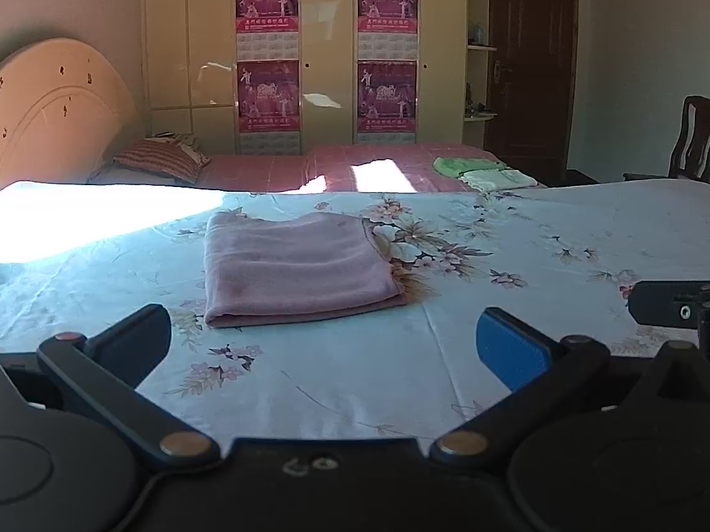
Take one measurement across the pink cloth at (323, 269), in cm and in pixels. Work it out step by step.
Real span ≈ 24.8 cm
Edge pixels: (204, 269), (397, 269)
Span in the image = 397 − 204 = 193 px
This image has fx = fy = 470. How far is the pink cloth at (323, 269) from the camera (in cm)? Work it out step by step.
Depth = focal length × real span ÷ span in the image = 470 × 24.8 ÷ 193 = 60.4 cm
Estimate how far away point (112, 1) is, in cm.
214.8
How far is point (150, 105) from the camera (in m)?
2.817
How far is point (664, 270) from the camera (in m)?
0.612
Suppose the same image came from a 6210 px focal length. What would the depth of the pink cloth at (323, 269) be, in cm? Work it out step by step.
Depth = focal length × real span ÷ span in the image = 6210 × 24.8 ÷ 193 = 798.0 cm
